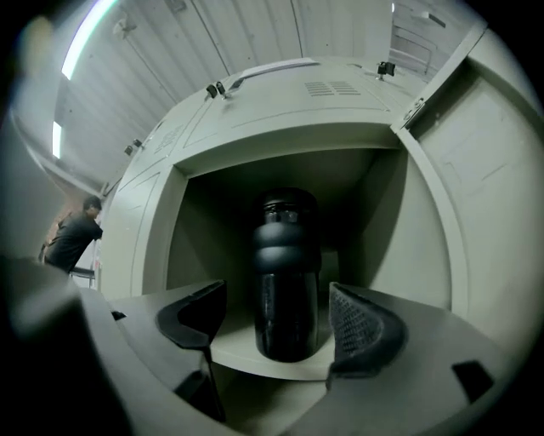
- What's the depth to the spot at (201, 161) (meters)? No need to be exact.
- Estimated at 0.13 meters.
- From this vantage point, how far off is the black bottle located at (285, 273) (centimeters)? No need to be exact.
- 12 centimeters from the camera.
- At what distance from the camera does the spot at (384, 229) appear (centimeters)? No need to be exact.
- I'd say 15 centimeters.
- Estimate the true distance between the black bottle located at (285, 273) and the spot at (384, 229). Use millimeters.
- Approximately 158 millimeters.
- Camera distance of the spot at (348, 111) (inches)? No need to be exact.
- It's about 4 inches away.
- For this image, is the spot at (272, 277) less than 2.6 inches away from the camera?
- no
